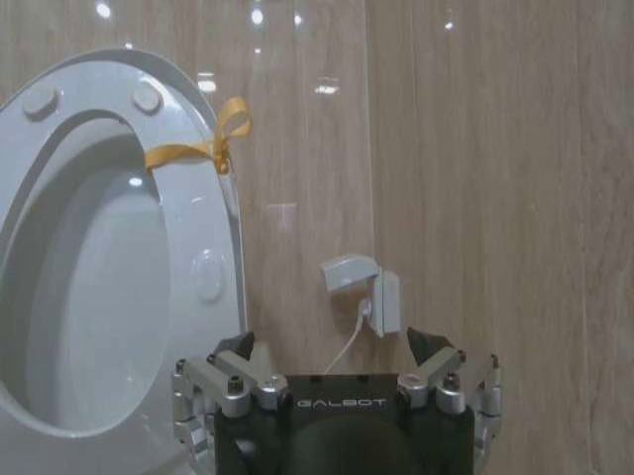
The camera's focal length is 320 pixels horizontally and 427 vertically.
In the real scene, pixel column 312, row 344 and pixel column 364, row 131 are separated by 39.4 centimetres, point to point.
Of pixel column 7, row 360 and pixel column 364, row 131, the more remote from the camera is pixel column 364, row 131.
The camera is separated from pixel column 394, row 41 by 66.4 centimetres.
